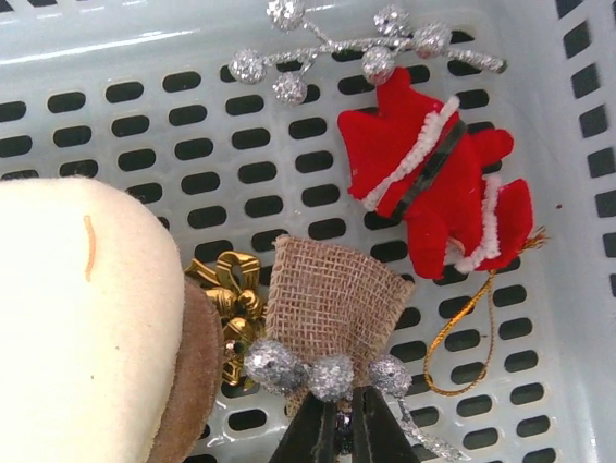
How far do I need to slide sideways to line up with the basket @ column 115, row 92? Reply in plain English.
Close to 63 mm to the left.

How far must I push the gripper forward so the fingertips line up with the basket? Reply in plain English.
Something like 52 mm.

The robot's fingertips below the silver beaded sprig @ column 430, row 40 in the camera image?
Yes.

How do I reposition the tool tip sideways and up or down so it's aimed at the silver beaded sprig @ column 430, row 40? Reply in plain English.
Jog 20 mm to the right and 75 mm up.

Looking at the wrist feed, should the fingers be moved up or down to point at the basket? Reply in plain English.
Looks like up.

